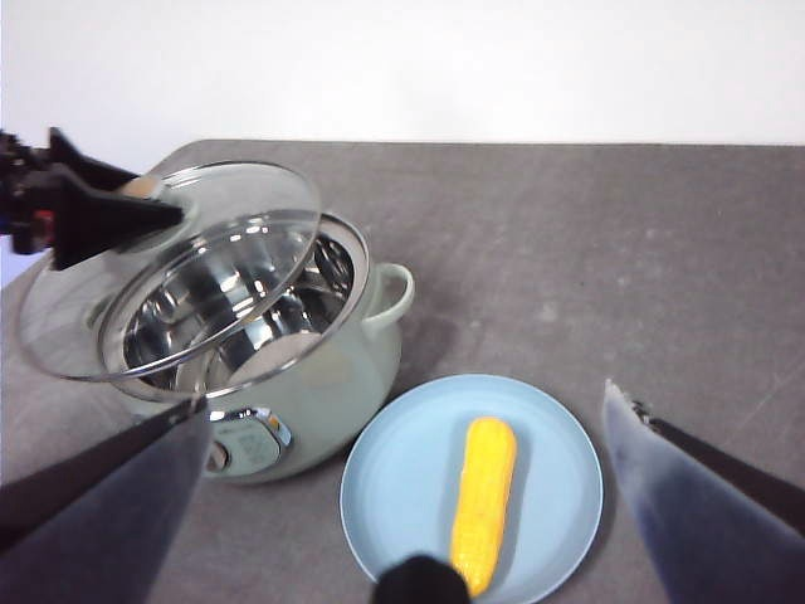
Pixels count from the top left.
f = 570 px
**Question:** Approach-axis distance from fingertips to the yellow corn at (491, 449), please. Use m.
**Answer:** 0.244 m forward.

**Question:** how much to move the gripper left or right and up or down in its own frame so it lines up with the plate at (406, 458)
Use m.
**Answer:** To center the plate at (406, 458) on the tool axis, the gripper moves 0.004 m left and 0.226 m down.

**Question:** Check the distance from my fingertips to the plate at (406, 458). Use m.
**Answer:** Close to 0.362 m.

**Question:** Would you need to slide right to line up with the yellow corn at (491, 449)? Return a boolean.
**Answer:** True

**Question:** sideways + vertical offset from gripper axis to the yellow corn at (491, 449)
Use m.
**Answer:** Move the gripper 0.060 m right and 0.189 m down.

